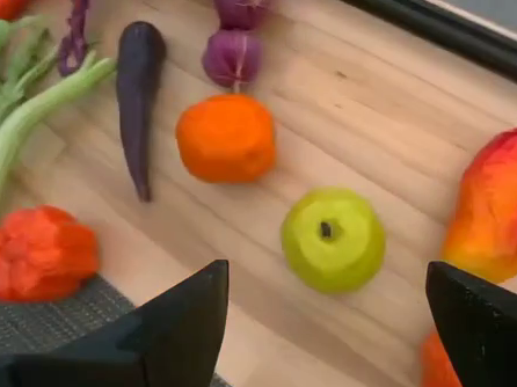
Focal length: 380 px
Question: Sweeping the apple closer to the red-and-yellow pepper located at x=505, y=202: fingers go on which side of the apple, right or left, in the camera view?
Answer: left

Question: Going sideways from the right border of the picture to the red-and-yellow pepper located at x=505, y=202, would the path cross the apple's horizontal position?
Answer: no

